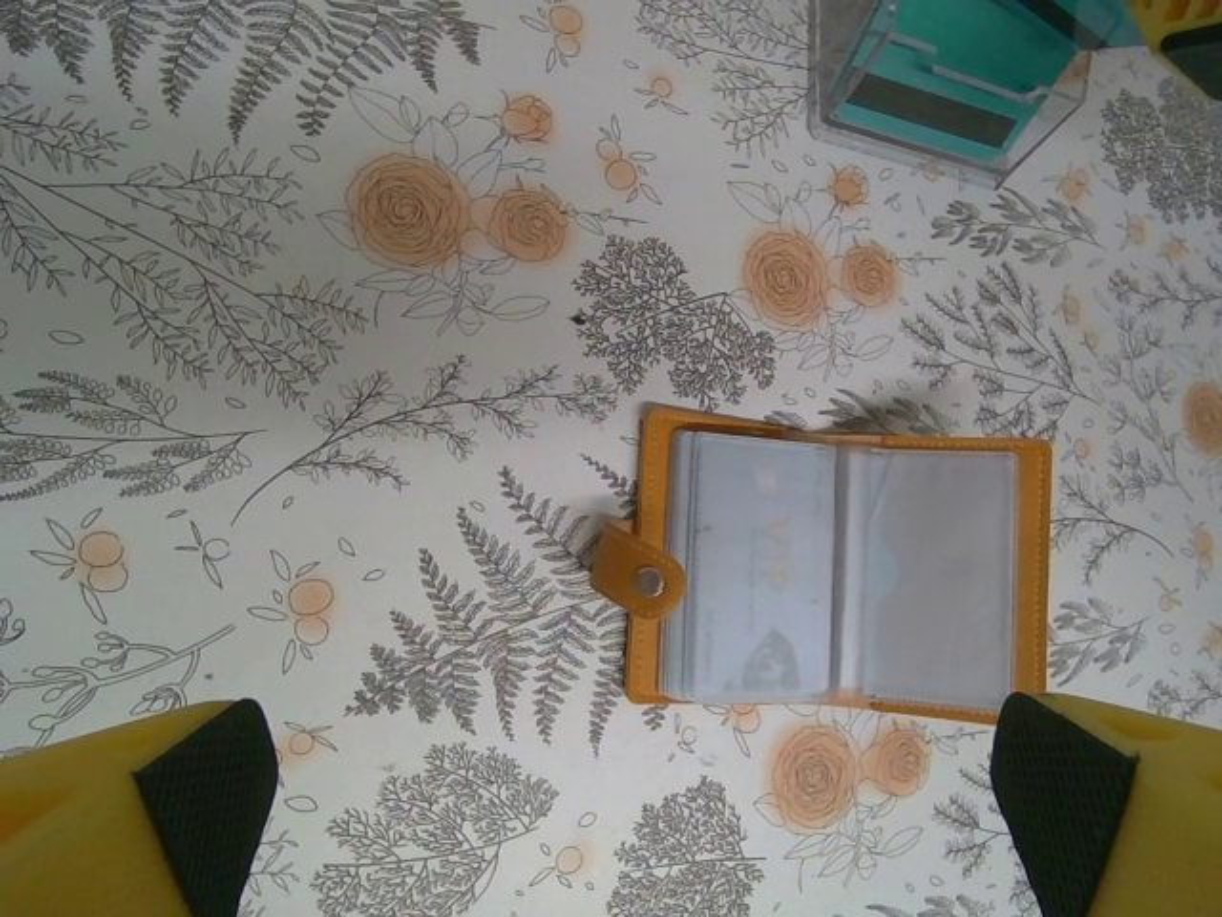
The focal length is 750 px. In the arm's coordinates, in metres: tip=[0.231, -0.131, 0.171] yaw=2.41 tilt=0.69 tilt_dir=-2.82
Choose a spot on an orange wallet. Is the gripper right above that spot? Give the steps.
Orange wallet: pixel (940, 597)
Going straight down, the gripper lands at: (445, 630)
Gap right in the picture ~ 0.173 m
Gap up in the picture ~ 0.006 m
Picture right, in the arm's axes = (cos(yaw), sin(yaw)) = (cos(2.41), sin(2.41)) = (-0.744, 0.668)
Picture up, in the arm's axes = (-sin(yaw), cos(yaw)) = (-0.668, -0.744)
Move = gap right * picture right + gap up * picture up = 0.173 * (-0.744, 0.668) + 0.006 * (-0.668, -0.744) = (-0.133, 0.111) m
Target = tip + move = (0.231, -0.131) + (-0.133, 0.111) = (0.098, -0.020) m
Distance to move = sqrt((-0.133)**2 + 0.111**2) = 0.173 m
Lined up (within 0.02 m)? 0.173 >= 0.02, so no
